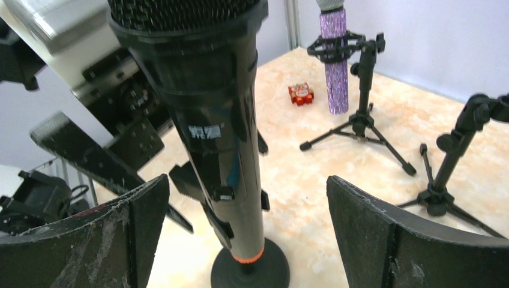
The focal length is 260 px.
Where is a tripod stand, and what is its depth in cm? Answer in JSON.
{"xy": [483, 108], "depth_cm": 23.9}
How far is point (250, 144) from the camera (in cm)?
12.2
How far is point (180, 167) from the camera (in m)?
0.212
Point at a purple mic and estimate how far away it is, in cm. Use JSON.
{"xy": [333, 16], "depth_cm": 40.6}
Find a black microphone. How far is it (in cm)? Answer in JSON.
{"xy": [188, 39], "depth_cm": 6.8}
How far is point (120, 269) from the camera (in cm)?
9.4
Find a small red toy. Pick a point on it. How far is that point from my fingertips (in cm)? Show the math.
Where the fingertips would meet: at (247, 181), depth ≈ 14.9 cm
Small red toy: at (301, 93), depth ≈ 62.8 cm
Ahead = object depth − fingertip depth = 62.8 − 14.9 = 47.9 cm
Right of the fingertips ≈ 11.7 cm
Down from the fingertips ≈ -14.7 cm
Straight-line distance = √(ahead² + right² + down²) = √(47.9² + 11.7² + (-14.7)²) = 51.5 cm
